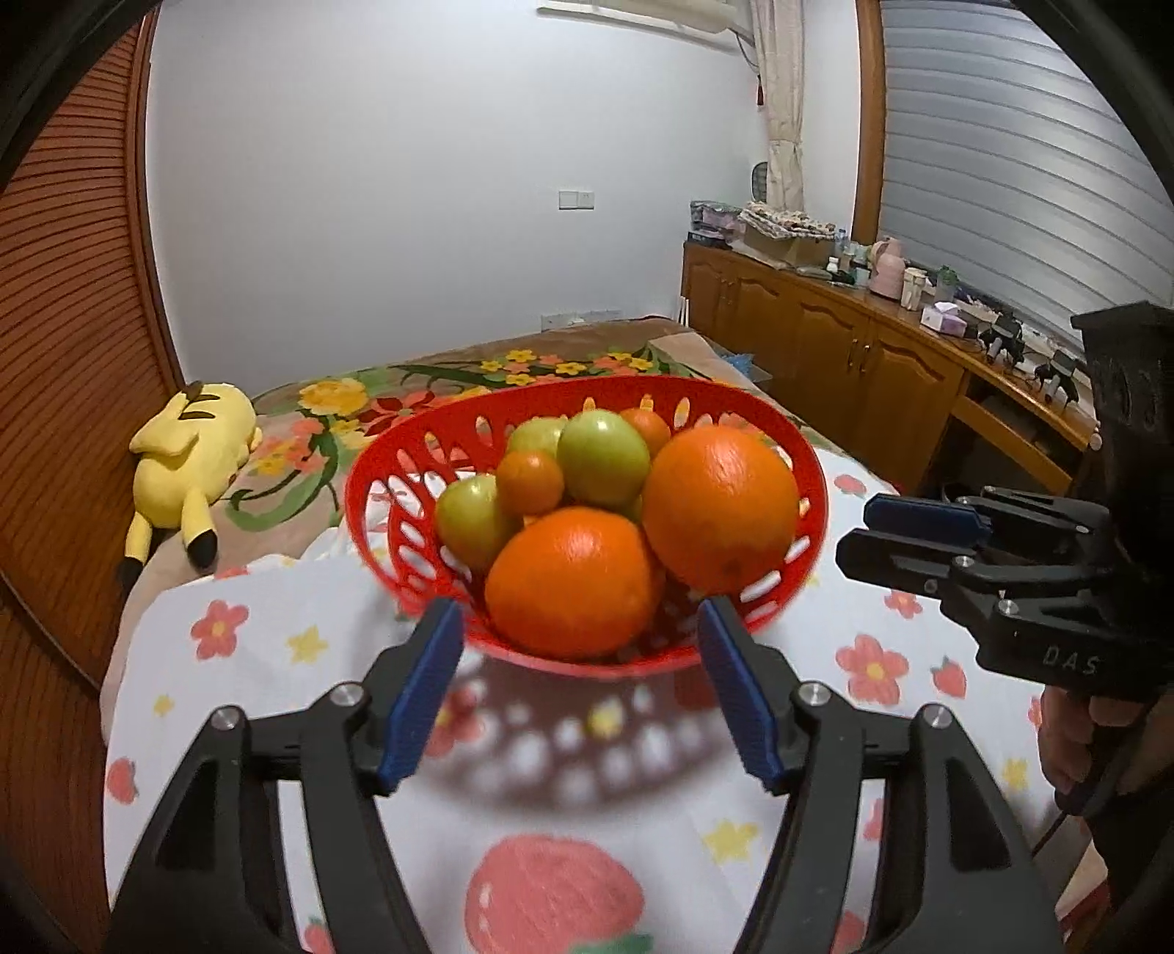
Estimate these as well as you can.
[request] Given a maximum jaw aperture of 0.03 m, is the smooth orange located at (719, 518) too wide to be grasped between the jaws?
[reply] yep
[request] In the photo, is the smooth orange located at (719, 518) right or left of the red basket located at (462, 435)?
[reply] right
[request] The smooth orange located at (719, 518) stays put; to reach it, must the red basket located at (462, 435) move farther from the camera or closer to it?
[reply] closer
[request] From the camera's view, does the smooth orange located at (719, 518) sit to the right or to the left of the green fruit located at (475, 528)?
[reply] right
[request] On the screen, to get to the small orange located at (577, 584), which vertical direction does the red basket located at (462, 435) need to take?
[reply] down
